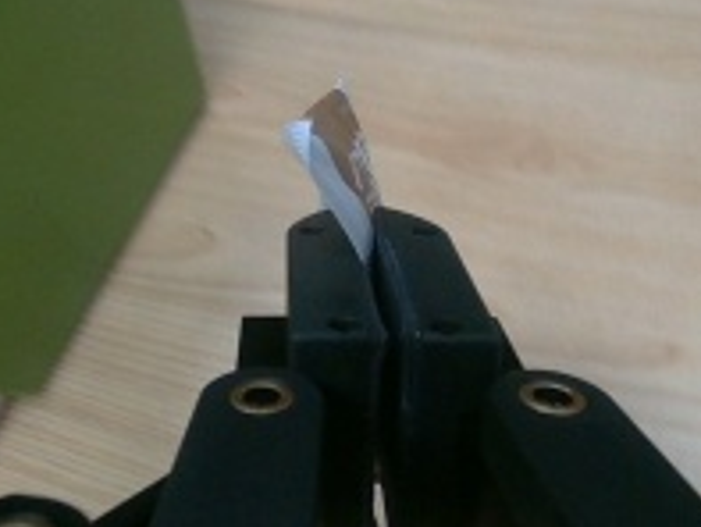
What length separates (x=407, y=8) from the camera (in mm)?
297

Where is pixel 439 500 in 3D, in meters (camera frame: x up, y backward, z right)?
(-0.025, -0.082, 0.009)

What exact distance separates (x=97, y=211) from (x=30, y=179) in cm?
3.5

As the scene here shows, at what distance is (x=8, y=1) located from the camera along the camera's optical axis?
161 millimetres

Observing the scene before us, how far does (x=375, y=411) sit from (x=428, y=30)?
9.21 inches

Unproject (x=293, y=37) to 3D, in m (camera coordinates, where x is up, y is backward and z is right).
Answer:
(0.086, -0.292, -0.022)

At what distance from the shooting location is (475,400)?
0.261ft

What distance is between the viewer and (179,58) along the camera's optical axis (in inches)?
9.57

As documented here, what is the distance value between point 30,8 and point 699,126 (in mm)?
204

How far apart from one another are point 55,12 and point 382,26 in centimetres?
14.5

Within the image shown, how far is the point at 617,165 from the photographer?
0.249m

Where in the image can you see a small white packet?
(339, 162)

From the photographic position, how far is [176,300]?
0.227 meters

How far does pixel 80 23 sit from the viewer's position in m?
0.188

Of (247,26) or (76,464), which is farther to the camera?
(247,26)

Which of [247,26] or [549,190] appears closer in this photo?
[549,190]

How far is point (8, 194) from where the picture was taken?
0.176 meters

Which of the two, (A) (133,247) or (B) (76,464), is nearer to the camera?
(B) (76,464)
